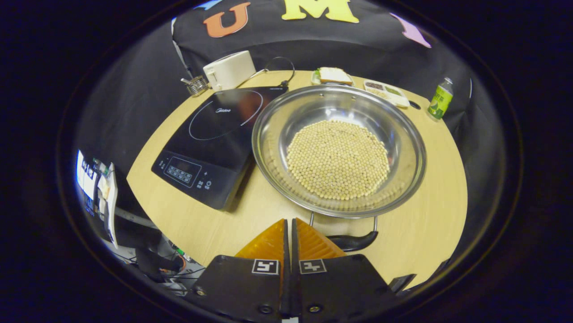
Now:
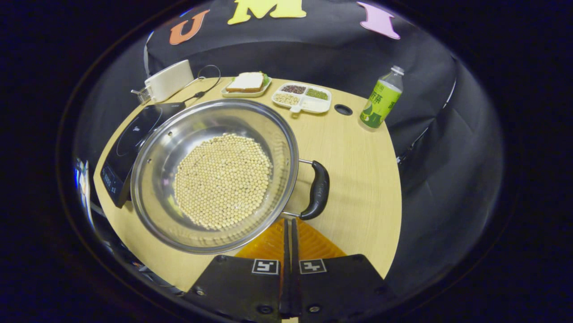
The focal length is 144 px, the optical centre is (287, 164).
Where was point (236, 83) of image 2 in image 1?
[324, 75]
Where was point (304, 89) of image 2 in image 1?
[381, 86]
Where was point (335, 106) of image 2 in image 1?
[409, 102]
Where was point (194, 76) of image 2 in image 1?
[256, 68]
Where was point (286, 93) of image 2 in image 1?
[372, 88]
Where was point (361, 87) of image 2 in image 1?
[411, 85]
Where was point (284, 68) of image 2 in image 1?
[349, 66]
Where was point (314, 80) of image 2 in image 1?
[375, 78]
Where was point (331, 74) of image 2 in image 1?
[388, 73]
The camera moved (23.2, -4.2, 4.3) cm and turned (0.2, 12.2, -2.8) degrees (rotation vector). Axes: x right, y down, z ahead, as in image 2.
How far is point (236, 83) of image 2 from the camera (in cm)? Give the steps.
Match in image 1: (324, 75)
Lens distortion: too large to triangulate
Depth ≈ 37.3 cm
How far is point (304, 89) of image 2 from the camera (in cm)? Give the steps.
Match in image 1: (381, 86)
Lens distortion: too large to triangulate
Depth ≈ 40.7 cm
